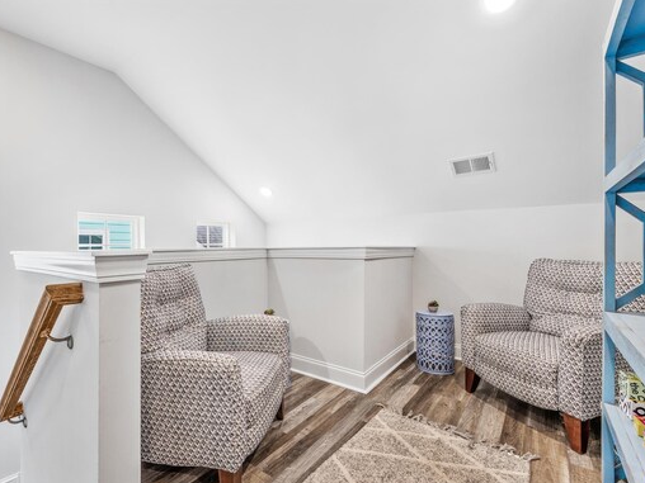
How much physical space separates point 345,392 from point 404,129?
2.12 m

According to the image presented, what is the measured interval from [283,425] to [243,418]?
2.62 feet

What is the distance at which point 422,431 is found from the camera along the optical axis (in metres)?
2.11

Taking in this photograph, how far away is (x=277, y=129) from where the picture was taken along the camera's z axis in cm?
315

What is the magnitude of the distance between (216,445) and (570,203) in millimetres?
3136

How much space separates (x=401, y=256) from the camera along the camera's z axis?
3343mm

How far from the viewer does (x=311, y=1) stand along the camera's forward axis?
6.88 ft

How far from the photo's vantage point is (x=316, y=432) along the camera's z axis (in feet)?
6.83

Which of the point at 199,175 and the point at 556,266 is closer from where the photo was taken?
the point at 556,266

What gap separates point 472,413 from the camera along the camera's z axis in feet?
7.70

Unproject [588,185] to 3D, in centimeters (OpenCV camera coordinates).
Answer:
(200, -42, 279)

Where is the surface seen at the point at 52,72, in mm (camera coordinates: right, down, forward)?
(-2182, -1364, 2573)

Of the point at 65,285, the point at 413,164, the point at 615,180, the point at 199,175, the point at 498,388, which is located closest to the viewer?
the point at 65,285

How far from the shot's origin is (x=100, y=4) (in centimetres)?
221

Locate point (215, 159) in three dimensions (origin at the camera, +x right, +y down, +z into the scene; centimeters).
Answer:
(-123, -93, 377)

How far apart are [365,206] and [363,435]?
2323mm

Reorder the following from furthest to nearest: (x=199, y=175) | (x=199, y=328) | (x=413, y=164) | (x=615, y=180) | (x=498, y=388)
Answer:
(x=199, y=175) > (x=413, y=164) > (x=498, y=388) > (x=199, y=328) > (x=615, y=180)

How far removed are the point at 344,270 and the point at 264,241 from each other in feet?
7.54

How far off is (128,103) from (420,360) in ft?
11.9

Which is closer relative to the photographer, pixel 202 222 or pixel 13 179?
pixel 13 179

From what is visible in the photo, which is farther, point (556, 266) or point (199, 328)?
point (556, 266)

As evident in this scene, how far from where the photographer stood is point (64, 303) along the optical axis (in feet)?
3.35

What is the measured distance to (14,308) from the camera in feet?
7.50
